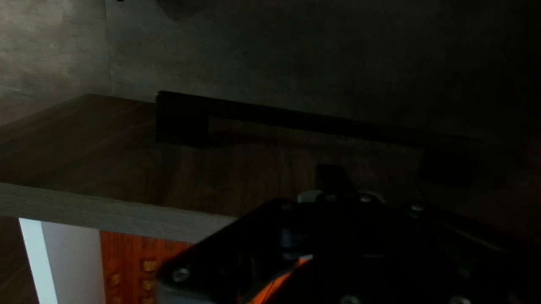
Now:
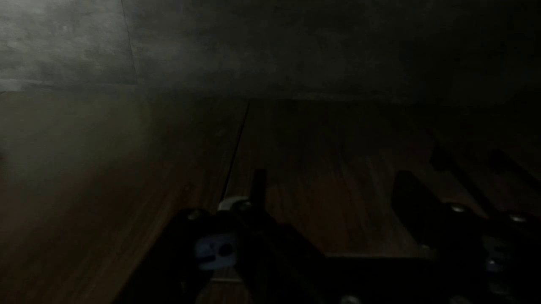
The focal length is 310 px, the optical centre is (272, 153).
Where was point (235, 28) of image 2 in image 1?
[206, 65]
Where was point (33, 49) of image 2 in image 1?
[18, 60]
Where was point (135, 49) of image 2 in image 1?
[114, 71]
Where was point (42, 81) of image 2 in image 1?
[22, 90]
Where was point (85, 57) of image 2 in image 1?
[66, 73]
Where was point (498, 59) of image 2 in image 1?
[436, 118]
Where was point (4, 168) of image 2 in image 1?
out of view
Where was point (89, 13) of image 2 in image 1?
[76, 36]
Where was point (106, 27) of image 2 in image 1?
[89, 49]
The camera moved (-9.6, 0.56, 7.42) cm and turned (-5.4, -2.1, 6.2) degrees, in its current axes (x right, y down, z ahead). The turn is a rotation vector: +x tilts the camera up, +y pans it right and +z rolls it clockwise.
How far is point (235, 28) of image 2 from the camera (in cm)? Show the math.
In image 1: (206, 65)
Lens distortion: small
Without the rotation = (206, 65) rotated by (5.4, 2.1, -6.2) degrees = (205, 41)
Parallax in x = 205 - 235 = -30 px
Pixels from centre = 205 - 272 = -67 px
Depth = (focal length * move right - pixels from centre * move ahead) / parallax = (310 * (-9.6) - (-67) * 7.42) / (-30) = (-2976 - (-497.14)) / (-30) = -2478.86 / (-30) = 82.6 cm
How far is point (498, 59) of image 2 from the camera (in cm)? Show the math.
In image 1: (436, 118)
Lens distortion: small
Without the rotation = (436, 118) rotated by (5.4, 2.1, -6.2) degrees = (447, 68)
Parallax in x = 447 - 498 = -51 px
Pixels from centre = 447 - 272 = 175 px
Depth = (focal length * move right - pixels from centre * move ahead) / parallax = (310 * (-9.6) - 175 * 7.42) / (-51) = (-2976 - 1298.5) / (-51) = -4274.5 / (-51) = 83.8 cm
